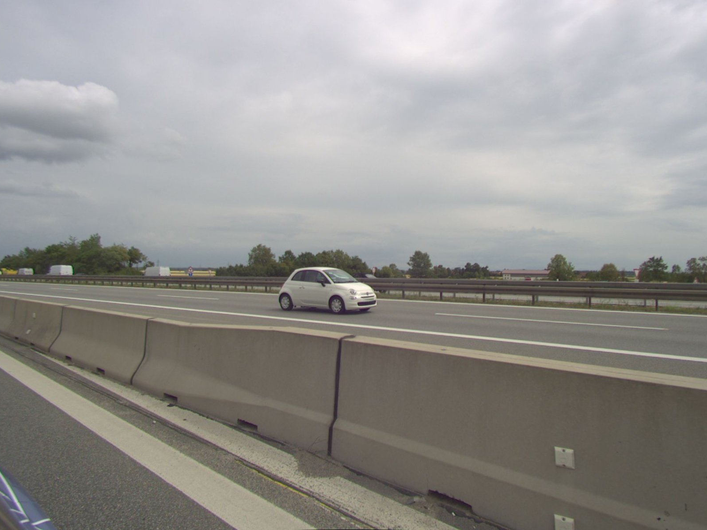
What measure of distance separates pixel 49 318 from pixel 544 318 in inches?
472

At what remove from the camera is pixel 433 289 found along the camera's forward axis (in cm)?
1960

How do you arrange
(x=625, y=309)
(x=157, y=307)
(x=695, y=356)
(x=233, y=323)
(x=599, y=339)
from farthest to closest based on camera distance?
1. (x=157, y=307)
2. (x=625, y=309)
3. (x=233, y=323)
4. (x=599, y=339)
5. (x=695, y=356)

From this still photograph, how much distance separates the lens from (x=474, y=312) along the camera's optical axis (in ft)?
48.3

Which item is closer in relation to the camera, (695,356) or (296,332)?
(695,356)

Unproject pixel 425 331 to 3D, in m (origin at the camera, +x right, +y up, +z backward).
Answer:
(1.67, -1.51, -10.24)

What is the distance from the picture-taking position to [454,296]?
2176cm

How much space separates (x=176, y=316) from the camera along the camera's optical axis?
47.1 feet

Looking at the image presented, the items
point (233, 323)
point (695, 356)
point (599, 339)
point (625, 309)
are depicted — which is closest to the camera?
point (695, 356)

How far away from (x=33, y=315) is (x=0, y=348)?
0.85 metres

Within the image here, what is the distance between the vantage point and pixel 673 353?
732 centimetres

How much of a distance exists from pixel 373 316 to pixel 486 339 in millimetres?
5084

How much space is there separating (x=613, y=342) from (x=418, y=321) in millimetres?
5053

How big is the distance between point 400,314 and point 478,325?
3.50m

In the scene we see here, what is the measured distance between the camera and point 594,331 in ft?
32.5

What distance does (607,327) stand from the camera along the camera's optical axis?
34.6 ft

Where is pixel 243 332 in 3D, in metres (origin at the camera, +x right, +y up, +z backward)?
(-2.61, -1.55, -10.46)

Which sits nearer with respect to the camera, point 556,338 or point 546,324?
point 556,338

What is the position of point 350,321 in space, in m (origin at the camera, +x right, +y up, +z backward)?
(-0.09, -1.52, -12.21)

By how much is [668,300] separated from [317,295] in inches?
452

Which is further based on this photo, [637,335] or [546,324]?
[546,324]

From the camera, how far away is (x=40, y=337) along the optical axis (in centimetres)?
854

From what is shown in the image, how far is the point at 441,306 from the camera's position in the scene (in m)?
16.9
